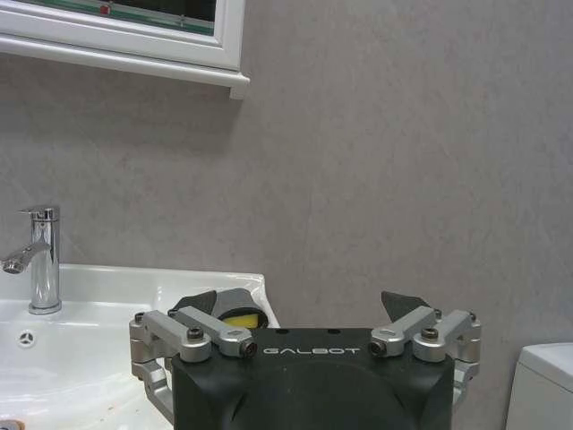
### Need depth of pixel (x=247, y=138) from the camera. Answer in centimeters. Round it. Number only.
74

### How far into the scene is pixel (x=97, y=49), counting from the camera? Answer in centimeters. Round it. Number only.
57

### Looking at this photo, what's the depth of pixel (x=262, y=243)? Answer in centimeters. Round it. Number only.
77

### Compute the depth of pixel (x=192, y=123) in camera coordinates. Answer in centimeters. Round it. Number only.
71

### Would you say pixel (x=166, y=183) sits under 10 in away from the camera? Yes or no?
No.

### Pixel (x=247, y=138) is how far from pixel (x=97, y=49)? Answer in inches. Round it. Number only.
12

